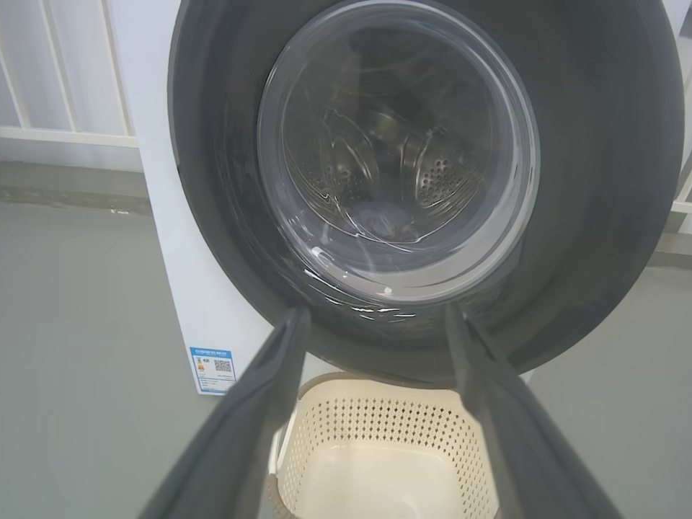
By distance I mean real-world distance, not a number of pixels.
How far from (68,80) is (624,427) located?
186.6cm

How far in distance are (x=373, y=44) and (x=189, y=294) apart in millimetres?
423

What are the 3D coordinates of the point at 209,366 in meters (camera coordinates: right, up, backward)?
(-0.231, -0.185, -0.623)

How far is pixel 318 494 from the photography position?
1.733 ft

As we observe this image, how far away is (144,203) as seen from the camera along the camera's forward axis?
1354mm

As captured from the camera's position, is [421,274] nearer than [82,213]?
Yes

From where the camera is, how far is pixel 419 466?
0.569 m

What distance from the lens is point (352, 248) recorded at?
511 mm

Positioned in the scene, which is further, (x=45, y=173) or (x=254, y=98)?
(x=45, y=173)

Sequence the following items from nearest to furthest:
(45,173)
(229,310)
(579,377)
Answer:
(229,310) → (579,377) → (45,173)

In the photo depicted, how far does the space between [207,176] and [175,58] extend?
0.400 feet

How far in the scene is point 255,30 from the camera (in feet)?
1.235

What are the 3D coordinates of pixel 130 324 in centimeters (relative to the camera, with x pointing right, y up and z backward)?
(-49.5, -15.1, -86.1)

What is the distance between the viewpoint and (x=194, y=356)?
2.014 ft

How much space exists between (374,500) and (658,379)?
0.743 m

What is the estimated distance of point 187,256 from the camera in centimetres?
52.2

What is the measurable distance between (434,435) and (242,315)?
0.376 m

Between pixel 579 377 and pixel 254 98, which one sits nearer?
pixel 254 98

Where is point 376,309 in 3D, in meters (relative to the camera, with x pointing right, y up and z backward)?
(0.043, -0.070, -0.480)

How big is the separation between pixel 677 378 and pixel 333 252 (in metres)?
0.902

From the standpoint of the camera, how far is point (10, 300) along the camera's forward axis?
92.4 centimetres

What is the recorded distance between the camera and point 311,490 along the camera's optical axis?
20.92 inches

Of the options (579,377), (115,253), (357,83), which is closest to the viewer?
(357,83)
